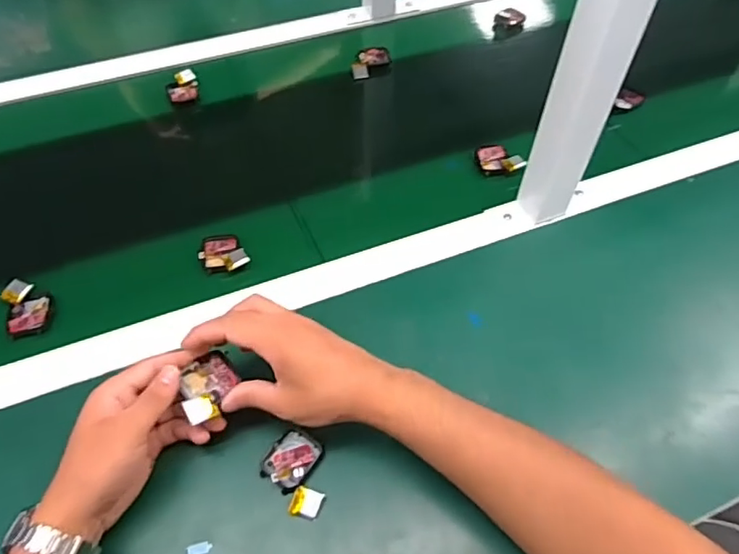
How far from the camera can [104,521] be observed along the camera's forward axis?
0.386 m

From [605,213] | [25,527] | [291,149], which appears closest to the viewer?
[25,527]

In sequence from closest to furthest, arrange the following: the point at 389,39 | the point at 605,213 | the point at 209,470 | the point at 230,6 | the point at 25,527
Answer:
the point at 25,527, the point at 209,470, the point at 605,213, the point at 389,39, the point at 230,6

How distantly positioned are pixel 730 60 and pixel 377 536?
138.5 cm

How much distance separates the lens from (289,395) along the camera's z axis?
0.399m

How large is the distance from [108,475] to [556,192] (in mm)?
459

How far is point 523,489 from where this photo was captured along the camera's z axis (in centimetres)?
36.6

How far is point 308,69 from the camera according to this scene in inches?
44.37

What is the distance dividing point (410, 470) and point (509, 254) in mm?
240

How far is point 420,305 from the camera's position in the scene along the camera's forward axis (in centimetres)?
52.5

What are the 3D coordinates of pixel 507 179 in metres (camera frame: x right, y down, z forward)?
(0.155, -0.109, 0.628)

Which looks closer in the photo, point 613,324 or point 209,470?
point 209,470

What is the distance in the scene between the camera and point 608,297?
0.532 m

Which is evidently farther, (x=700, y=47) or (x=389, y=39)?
(x=700, y=47)

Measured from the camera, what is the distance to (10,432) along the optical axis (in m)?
0.459

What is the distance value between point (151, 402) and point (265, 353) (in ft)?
0.301

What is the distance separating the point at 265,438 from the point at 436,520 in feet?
0.486

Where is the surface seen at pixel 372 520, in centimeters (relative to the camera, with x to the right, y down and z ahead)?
(0.2, 18.0, 41.6)

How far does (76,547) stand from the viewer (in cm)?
36.1

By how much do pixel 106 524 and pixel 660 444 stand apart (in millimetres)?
425

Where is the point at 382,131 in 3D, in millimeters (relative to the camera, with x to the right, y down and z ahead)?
(23, -260, 1002)

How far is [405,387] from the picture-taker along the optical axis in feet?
1.316

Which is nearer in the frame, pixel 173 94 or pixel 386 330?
pixel 386 330
